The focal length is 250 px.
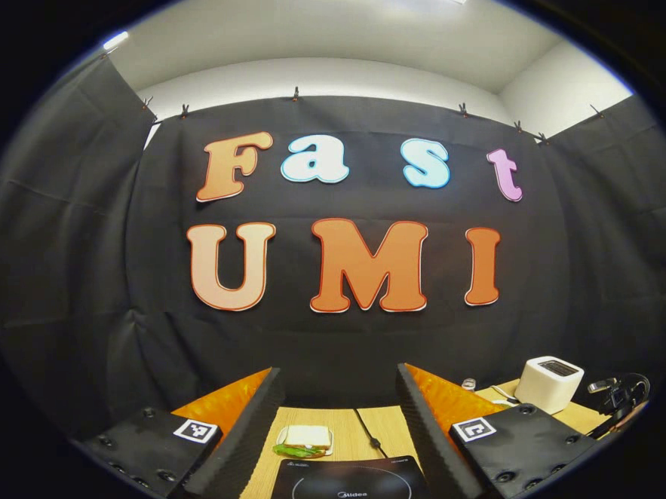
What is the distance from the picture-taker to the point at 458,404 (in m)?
0.077

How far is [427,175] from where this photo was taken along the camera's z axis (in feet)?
2.493

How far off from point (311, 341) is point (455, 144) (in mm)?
968

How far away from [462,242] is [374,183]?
362mm

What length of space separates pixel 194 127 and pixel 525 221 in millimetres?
1441

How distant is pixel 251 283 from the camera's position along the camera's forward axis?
69.4 centimetres

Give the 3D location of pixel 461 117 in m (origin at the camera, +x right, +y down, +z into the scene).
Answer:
(0.571, -0.680, 0.815)

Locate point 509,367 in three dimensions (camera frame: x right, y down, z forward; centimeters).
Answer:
(69.3, 51.4, 64.0)

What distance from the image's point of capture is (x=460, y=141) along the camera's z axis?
0.791 m

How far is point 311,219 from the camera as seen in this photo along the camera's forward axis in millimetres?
730

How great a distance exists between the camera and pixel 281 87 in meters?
1.344

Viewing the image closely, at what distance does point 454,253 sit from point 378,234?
0.847ft

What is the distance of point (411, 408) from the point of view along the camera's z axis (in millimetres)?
90

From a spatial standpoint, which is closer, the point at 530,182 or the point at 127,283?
the point at 127,283

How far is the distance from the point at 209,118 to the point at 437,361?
1415 mm

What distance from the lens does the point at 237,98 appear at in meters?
1.314

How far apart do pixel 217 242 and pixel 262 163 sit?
1.131ft

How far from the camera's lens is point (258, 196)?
74.7cm

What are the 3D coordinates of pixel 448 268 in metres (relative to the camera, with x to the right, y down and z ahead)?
(0.361, 0.065, 0.691)
